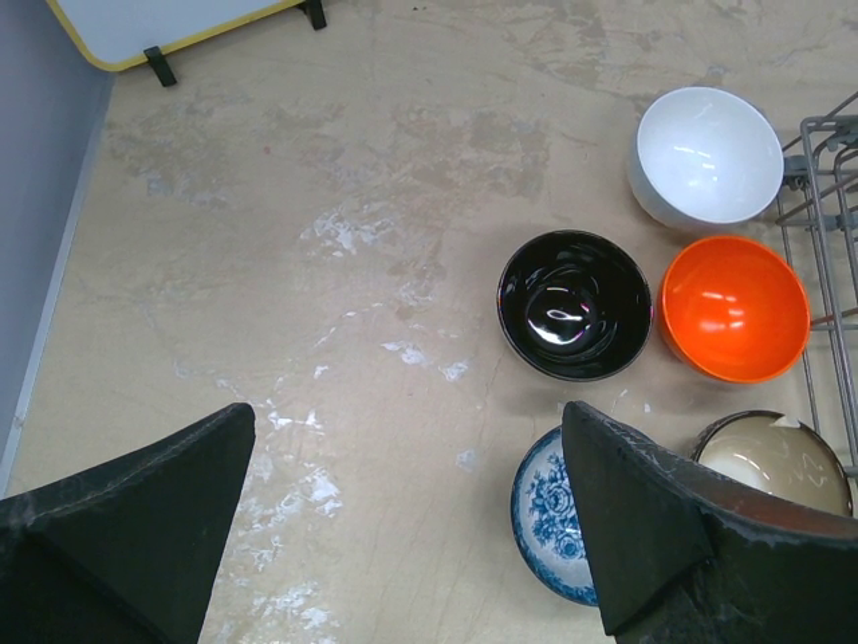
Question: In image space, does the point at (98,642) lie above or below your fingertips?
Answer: Below.

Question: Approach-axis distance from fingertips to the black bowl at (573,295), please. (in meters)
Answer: 0.211 m.

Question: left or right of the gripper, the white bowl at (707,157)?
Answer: Right.

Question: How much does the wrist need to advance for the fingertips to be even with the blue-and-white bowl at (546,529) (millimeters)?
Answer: 62 mm.

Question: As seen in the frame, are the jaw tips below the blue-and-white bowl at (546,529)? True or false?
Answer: False.

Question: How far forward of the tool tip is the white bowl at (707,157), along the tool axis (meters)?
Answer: 0.315 m.

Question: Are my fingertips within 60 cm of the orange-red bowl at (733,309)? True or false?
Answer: True.

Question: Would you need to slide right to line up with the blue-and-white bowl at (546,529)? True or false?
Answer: True.

